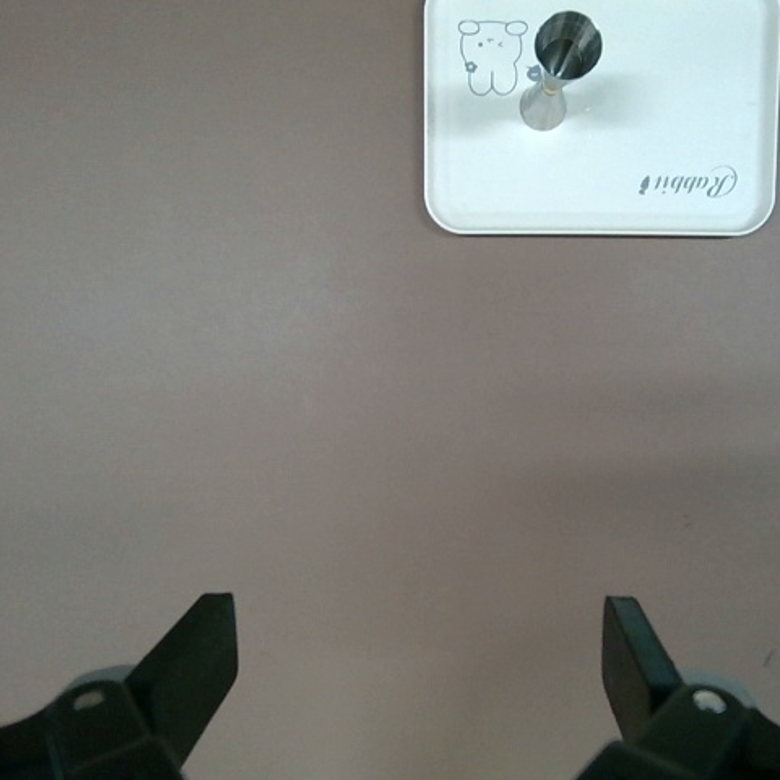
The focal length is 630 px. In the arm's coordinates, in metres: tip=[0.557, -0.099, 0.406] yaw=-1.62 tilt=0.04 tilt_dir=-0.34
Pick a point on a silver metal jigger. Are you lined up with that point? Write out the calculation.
Silver metal jigger: pixel (567, 44)
Spot straight below the gripper: (443, 443)
Offset right in the picture ≈ 0.094 m
Offset up in the picture ≈ 0.292 m
Picture right, in the arm's axes = (cos(yaw), sin(yaw)) = (cos(-1.62), sin(-1.62)) = (-0.049, -0.999)
Picture up, in the arm's axes = (-sin(yaw), cos(yaw)) = (0.999, -0.049)
Move = offset right × picture right + offset up × picture up = 0.094 × (-0.049, -0.999) + 0.292 × (0.999, -0.049) = (0.287, -0.108) m
New position = tip + move = (0.557, -0.099) + (0.287, -0.108) = (0.844, -0.207) m
Length of the move = √(0.287² + (-0.108)²) = 0.307 m
Lined up (within 0.02 m)? 0.307 ≥ 0.02, so no
